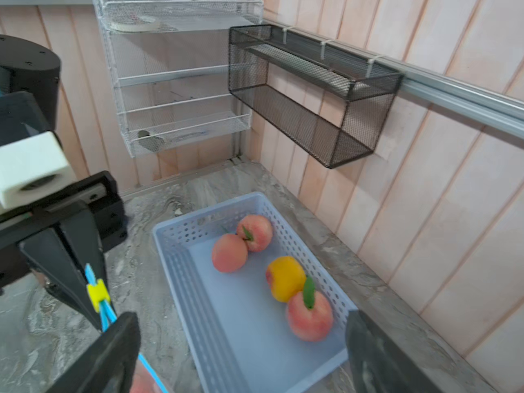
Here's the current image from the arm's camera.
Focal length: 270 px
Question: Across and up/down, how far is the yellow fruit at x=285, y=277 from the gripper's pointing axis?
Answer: 70 mm to the right / 296 mm down.

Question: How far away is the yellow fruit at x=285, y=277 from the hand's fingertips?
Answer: 431 mm.

